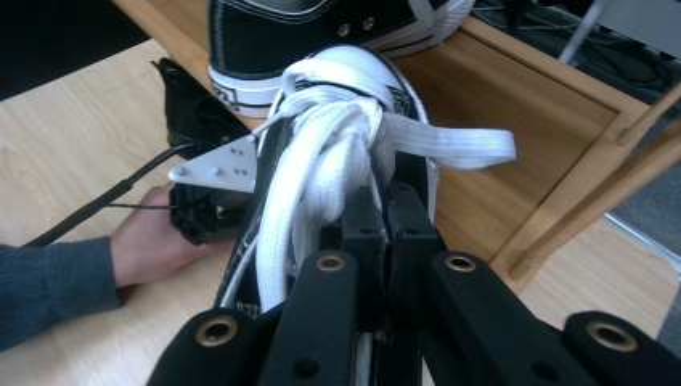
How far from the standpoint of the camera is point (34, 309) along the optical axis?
0.944ft

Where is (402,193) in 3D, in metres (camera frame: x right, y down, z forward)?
(0.018, 0.000, 0.100)

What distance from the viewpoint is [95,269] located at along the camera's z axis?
304 millimetres

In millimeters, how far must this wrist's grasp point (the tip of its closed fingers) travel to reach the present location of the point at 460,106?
181

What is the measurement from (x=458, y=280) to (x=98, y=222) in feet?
1.493

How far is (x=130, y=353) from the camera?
1.078 ft

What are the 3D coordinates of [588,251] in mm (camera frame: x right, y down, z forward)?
(286, 68, 398)

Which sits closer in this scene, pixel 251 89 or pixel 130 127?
pixel 251 89

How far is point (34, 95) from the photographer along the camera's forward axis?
1.712ft

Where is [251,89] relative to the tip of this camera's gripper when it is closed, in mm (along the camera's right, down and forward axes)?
(-64, -71, 104)

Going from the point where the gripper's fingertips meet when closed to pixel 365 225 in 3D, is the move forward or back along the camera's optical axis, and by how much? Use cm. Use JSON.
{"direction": "back", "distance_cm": 2.9}

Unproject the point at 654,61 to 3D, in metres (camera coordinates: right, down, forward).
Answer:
(1.432, -0.593, 1.580)

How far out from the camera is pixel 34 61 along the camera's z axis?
92.5 cm

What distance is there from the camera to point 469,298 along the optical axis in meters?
0.062

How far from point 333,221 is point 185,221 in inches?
9.76

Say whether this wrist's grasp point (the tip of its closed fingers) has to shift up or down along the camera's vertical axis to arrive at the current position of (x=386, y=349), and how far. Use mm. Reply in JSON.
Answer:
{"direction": "down", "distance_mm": 31}

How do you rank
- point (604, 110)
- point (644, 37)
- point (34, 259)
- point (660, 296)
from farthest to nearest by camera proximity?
point (644, 37), point (660, 296), point (34, 259), point (604, 110)

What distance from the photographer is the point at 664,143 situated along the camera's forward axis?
10.0 cm

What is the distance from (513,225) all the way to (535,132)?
8.3cm

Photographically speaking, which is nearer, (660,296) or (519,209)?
(519,209)

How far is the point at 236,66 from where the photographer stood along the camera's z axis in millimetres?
210

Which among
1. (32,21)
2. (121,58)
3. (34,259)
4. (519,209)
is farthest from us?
(32,21)

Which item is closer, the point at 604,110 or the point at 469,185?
the point at 469,185

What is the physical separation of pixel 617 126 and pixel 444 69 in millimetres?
129

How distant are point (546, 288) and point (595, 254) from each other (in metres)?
0.080

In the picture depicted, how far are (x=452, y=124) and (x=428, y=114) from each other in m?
0.019

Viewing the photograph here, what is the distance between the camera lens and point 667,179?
121.2cm
